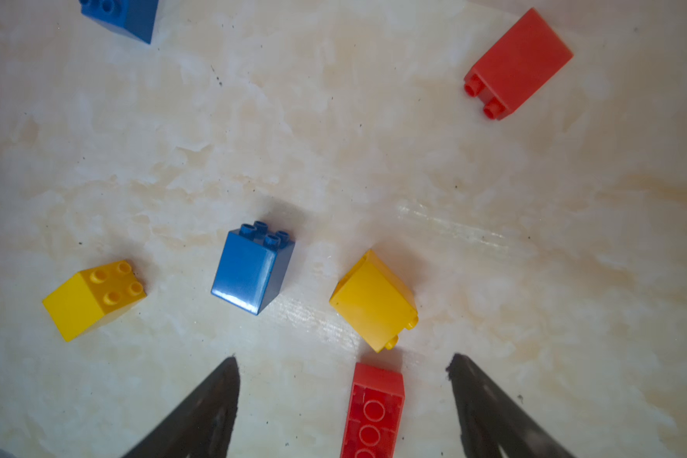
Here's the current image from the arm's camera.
(1) Which appears later when sweeping across the photo from left to right, the blue square brick located at (253,269) or the red oblong brick located at (373,415)?
Solution: the red oblong brick
(2) Which appears later when sweeping across the photo from right to left, the blue square brick located at (253,269) or the red oblong brick located at (373,415)?
Solution: the blue square brick
